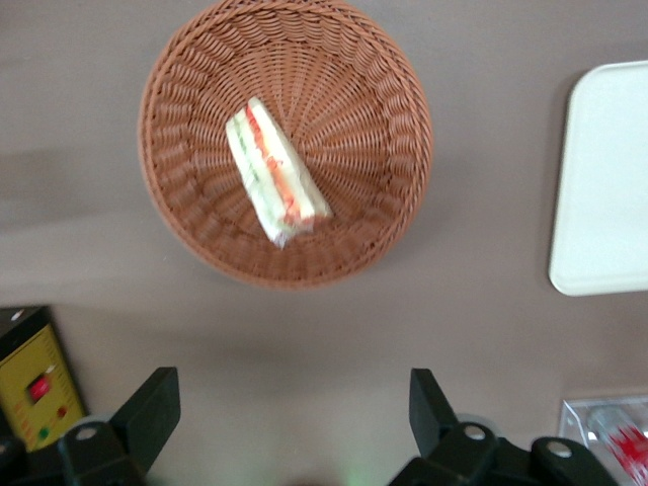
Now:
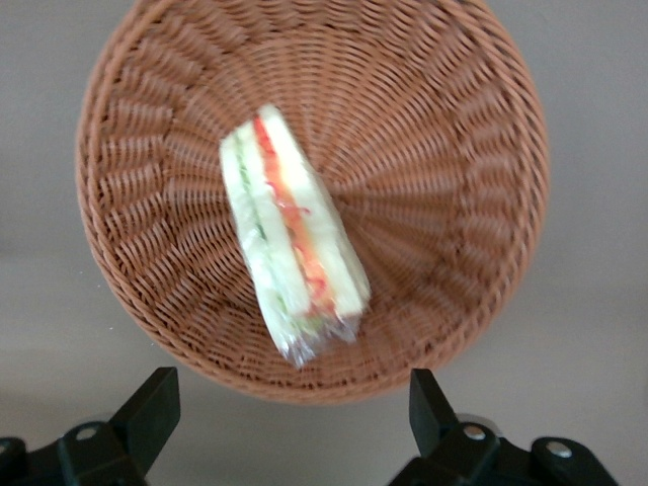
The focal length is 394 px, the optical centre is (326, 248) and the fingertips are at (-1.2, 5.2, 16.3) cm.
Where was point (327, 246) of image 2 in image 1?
[294, 180]
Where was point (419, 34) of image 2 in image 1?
[344, 43]
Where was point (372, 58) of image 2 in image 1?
[317, 59]
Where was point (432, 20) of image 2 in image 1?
[349, 35]
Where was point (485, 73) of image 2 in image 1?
[384, 65]
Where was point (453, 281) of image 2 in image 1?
[385, 201]
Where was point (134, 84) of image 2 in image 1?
[168, 93]
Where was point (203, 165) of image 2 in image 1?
[215, 140]
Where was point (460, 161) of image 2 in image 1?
[383, 121]
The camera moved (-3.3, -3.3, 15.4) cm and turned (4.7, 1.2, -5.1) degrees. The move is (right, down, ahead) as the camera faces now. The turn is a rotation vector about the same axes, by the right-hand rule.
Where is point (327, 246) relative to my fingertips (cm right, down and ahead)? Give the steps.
Match in image 1: (294, 180)
Lens distortion: small
With the camera's turn undone = (294, 180) rotated by (-4.7, -1.2, 5.1) degrees = (291, 210)
Shift in x = 291 − 327 = -36 px
Pixels from centre = 291 − 326 = -35 px
Depth = (focal length × move right − pixels from centre × move ahead) / shift = (394 × (-3.3) − (-35) × 15.4) / (-36) = (-1300.2 − (-539)) / (-36) = -761.2 / (-36) = 21.1 cm
Right of the camera = (x − centre x) × depth / focal length = (327 − 326) × 21.1 / 394 = 0.1 cm
Down from the camera = (y − centre y) × depth / focal length = (246 − 248) × 21.1 / 394 = -0.1 cm
From the fingertips = (right, down, depth) − fingertips = (0.1, -0.1, 21.1) − (-1.2, 5.2, 16.3) = (1.3, -5.3, 4.8) cm
Is that point where the fingertips would close? no
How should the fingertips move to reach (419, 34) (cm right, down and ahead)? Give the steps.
Match in image 1: (344, 43)
Lens distortion: small
With the camera's turn undone = (344, 43) rotated by (-4.7, -1.2, 5.1) degrees = (351, 85)
Shift in x = 351 − 419 = -68 px
Pixels from centre = 351 − 326 = 25 px
Depth = (focal length × move right − pixels from centre × move ahead) / shift = (394 × (-3.3) − 25 × 15.4) / (-68) = (-1300.2 − 385) / (-68) = -1685.2 / (-68) = 24.8 cm
Right of the camera = (x − centre x) × depth / focal length = (419 − 326) × 24.8 / 394 = 5.9 cm
Down from the camera = (y − centre y) × depth / focal length = (34 − 248) × 24.8 / 394 = -13.5 cm
From the fingertips = (right, down, depth) − fingertips = (5.9, -13.5, 24.8) − (-1.2, 5.2, 16.3) = (7.1, -18.7, 8.5) cm
Is that point where the fingertips would close? no
